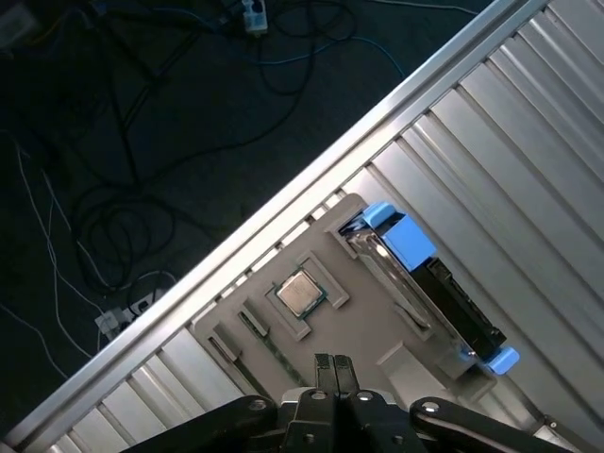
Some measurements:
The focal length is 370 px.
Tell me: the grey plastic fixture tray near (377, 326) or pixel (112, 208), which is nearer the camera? grey plastic fixture tray near (377, 326)
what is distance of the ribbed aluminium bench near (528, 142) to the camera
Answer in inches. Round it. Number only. 15
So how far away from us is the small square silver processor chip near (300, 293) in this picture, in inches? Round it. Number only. 14
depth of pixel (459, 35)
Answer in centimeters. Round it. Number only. 37
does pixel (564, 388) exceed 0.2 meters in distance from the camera yes
